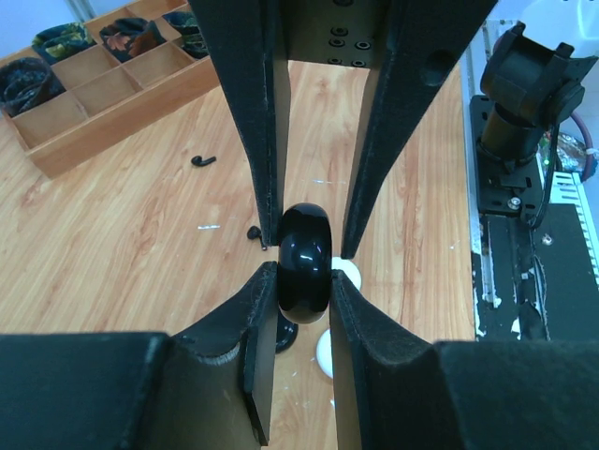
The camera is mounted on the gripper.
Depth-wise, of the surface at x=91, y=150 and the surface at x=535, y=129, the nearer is the surface at x=535, y=129.
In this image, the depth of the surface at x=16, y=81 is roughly 0.508m.
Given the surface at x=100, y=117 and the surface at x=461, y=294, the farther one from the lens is the surface at x=100, y=117.
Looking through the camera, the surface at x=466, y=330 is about 0.343m away.
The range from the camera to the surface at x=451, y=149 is 0.468m.
